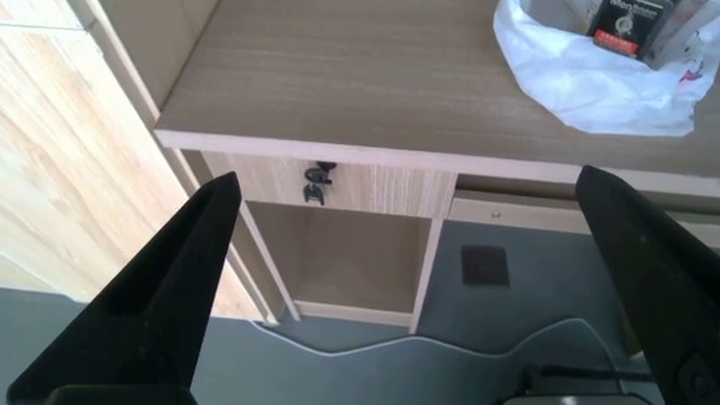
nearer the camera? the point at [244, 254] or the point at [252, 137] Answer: point at [252, 137]
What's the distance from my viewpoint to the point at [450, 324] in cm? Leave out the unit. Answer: 105
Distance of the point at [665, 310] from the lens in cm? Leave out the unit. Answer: 9
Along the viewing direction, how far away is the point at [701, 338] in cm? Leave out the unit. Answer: 8
